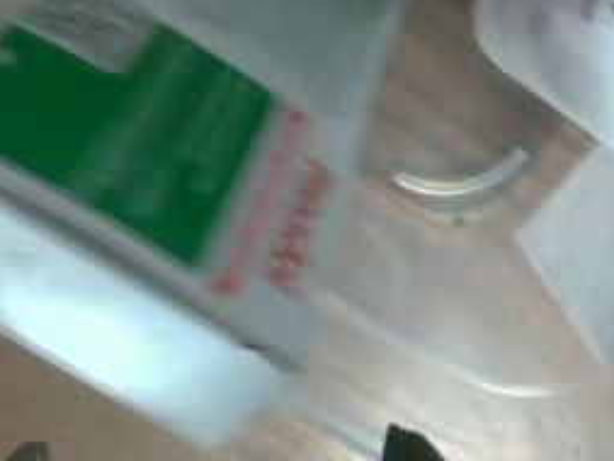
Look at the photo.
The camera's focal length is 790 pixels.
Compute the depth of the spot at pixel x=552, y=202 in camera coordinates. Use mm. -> approx. 214 mm
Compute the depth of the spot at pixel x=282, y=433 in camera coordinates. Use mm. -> approx. 241 mm
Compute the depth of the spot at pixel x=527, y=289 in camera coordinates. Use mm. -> approx. 223 mm
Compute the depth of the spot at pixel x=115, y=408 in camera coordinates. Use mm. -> approx. 236 mm
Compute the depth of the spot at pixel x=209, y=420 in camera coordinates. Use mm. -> approx. 93 mm
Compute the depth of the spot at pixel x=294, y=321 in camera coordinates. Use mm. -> approx. 89 mm
